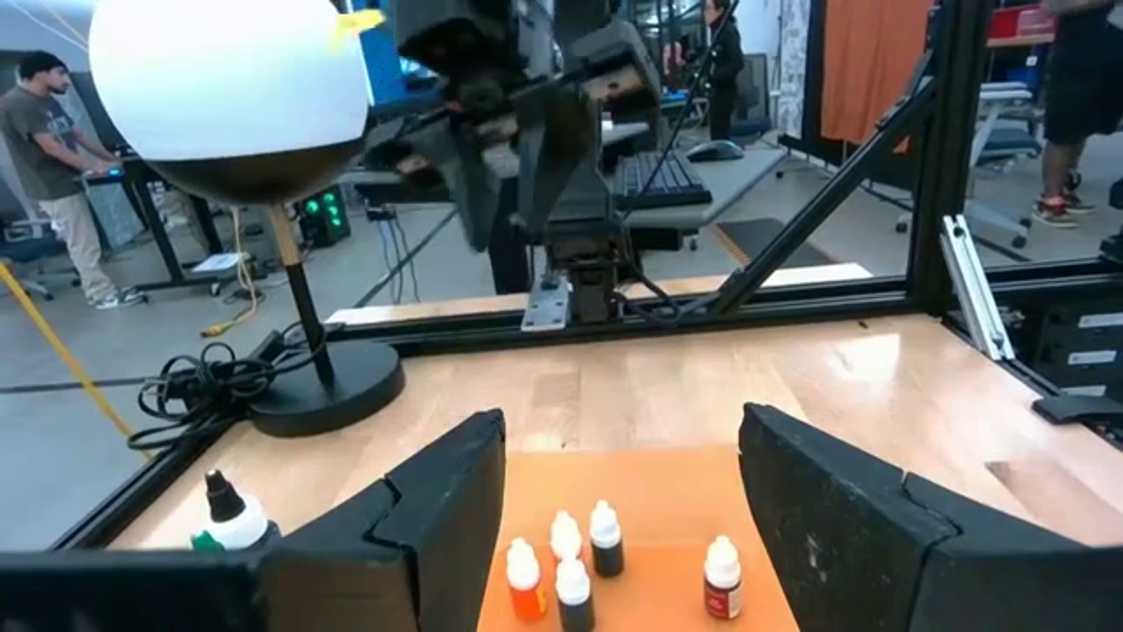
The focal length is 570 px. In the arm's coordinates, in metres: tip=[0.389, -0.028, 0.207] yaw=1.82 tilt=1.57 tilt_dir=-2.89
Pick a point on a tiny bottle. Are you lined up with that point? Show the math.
Tiny bottle: at (523, 571)
Where the gripper would land, going straight down: below the image
Offset right in the image ≈ -0.052 m
Offset up in the image ≈ 0.146 m
Image right, in the arm's axes = (cos(yaw), sin(yaw)) = (cos(1.82), sin(1.82)) = (-0.247, 0.969)
Image up, in the arm's axes = (-sin(yaw), cos(yaw)) = (-0.969, -0.247)
Move = offset right · image right + offset up · image up = -0.052 · (-0.247, 0.969) + 0.146 · (-0.969, -0.247) = (-0.129, -0.086) m
Goal = tip + move = (0.389, -0.028) + (-0.129, -0.086) = (0.260, -0.114) m
Distance to move = √((-0.129)² + (-0.086)²) = 0.155 m
Lined up (within 0.02 m)? 0.155 ≥ 0.02, so no
